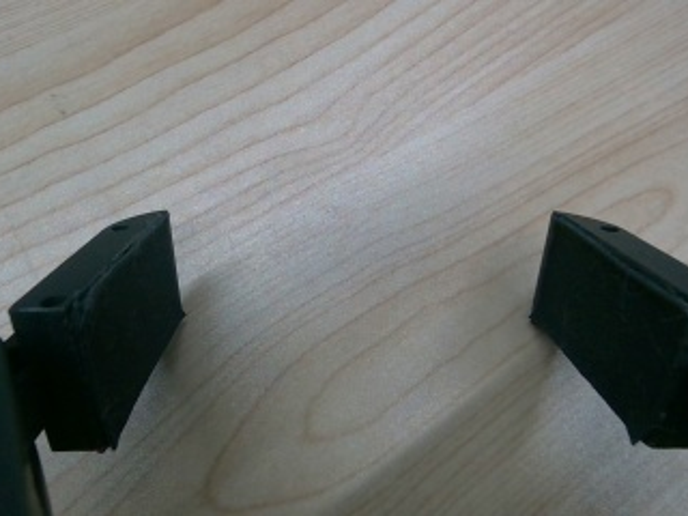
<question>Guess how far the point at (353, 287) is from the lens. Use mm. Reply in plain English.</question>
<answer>The camera is 105mm from the point at (353, 287).</answer>
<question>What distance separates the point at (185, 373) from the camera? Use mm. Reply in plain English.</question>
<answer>Around 97mm.</answer>
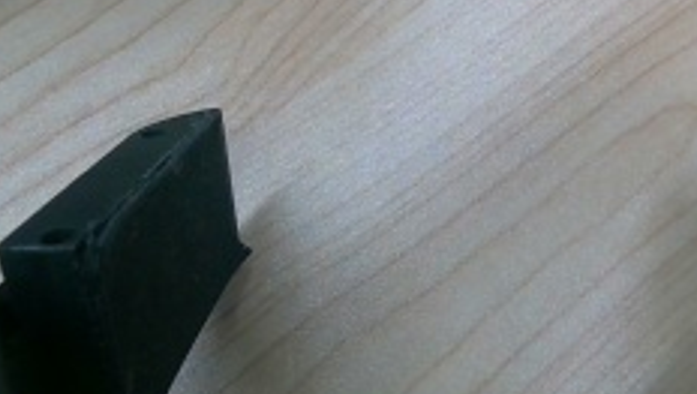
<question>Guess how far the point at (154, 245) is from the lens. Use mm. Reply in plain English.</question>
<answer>The camera is 76mm from the point at (154, 245).</answer>
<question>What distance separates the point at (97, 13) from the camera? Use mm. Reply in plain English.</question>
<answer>Around 127mm.</answer>
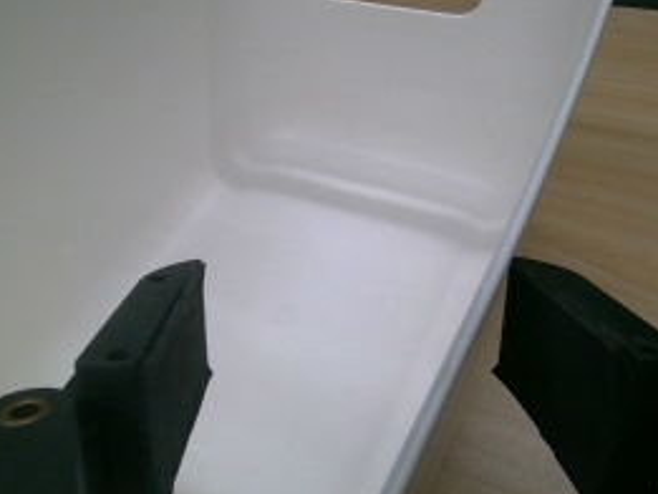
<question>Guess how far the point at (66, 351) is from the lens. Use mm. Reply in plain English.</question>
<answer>The camera is 239mm from the point at (66, 351).</answer>
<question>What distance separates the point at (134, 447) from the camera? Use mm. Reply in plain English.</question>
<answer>Around 69mm.</answer>
